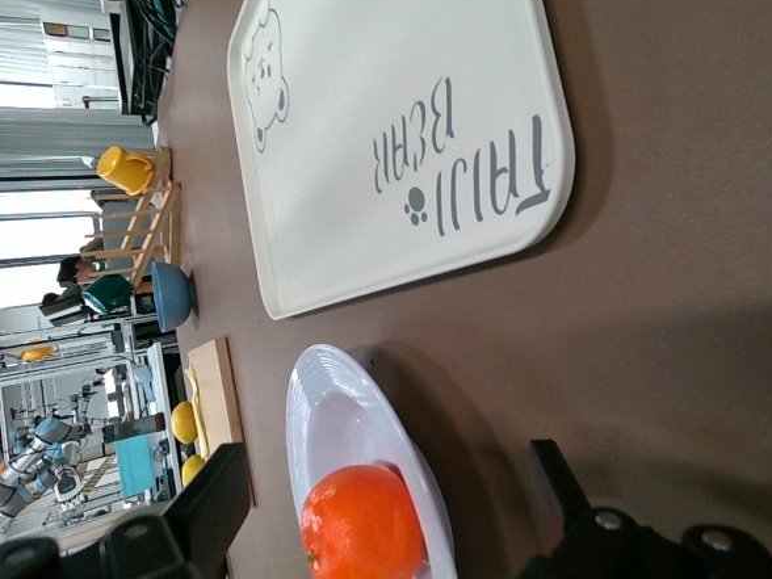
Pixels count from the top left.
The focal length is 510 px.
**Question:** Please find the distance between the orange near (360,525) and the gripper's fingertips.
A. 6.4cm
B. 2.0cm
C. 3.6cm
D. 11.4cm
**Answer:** D

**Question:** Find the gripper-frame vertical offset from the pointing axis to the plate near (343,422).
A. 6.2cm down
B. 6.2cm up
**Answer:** A

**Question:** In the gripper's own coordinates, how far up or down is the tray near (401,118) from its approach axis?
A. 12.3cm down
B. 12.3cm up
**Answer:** B

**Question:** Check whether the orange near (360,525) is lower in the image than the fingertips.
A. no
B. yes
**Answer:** B

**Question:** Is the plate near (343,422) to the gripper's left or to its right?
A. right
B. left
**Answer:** B

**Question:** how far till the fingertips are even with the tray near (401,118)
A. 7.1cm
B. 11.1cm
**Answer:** B

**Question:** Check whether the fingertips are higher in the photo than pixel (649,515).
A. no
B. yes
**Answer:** B

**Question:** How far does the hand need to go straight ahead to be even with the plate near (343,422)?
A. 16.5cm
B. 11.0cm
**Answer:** A

